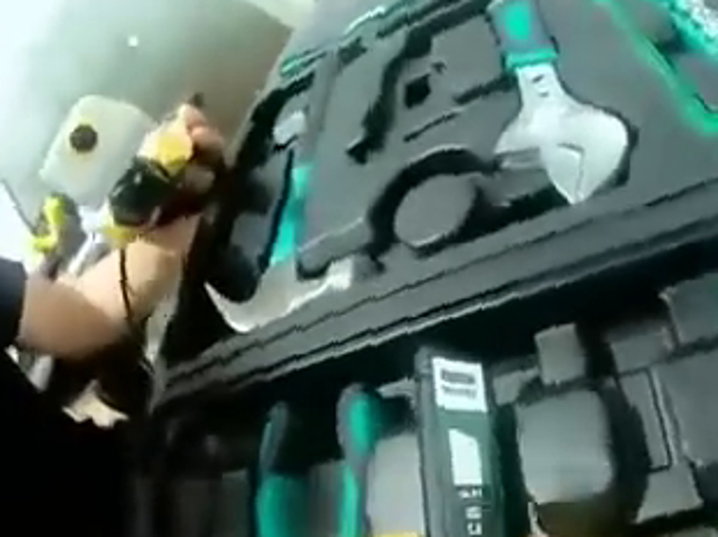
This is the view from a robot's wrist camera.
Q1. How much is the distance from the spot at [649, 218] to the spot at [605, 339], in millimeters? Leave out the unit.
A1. 40

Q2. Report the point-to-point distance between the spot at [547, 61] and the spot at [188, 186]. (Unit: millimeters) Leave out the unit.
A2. 238

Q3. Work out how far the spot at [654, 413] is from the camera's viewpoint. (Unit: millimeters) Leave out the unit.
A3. 101

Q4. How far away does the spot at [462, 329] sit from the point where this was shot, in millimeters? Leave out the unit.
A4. 155

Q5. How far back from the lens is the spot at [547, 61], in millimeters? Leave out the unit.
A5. 206

